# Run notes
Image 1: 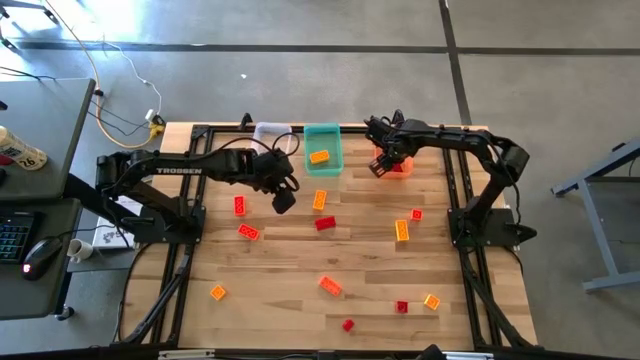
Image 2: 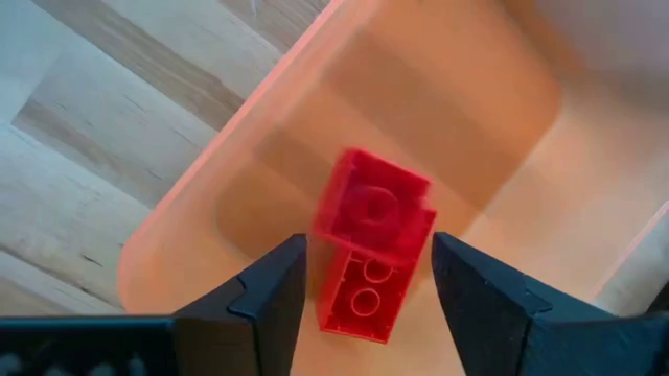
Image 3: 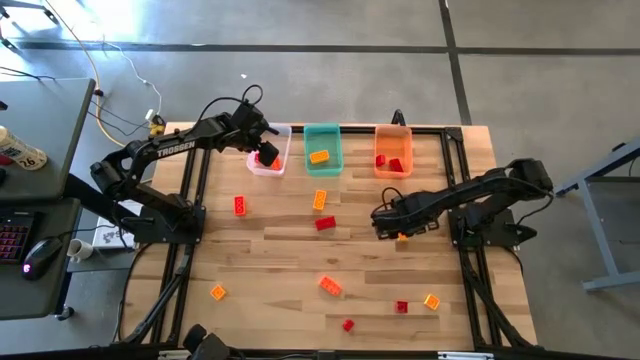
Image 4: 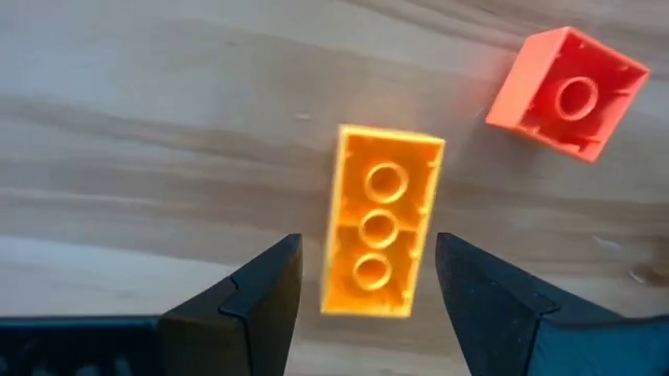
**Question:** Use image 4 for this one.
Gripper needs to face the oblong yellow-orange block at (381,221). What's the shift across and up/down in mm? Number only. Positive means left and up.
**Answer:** -3, 5

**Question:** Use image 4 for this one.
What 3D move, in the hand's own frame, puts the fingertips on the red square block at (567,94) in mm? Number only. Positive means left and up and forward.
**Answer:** -63, 46, 19

